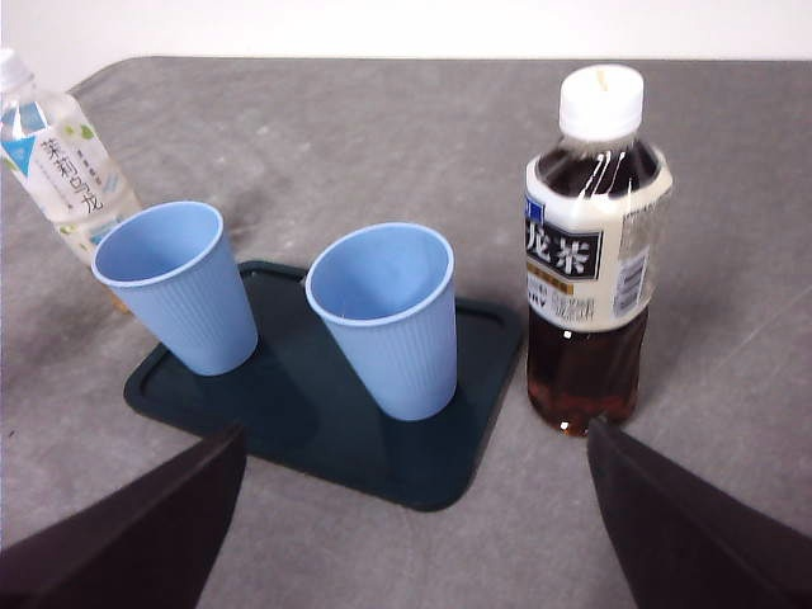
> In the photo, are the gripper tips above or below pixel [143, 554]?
above
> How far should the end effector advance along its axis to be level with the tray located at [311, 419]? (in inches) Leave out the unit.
8.7
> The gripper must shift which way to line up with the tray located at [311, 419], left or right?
left
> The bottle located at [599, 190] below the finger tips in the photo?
no
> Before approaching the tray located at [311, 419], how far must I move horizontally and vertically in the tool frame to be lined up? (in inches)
left: 2.8, down: 5.4
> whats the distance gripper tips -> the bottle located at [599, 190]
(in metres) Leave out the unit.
0.142
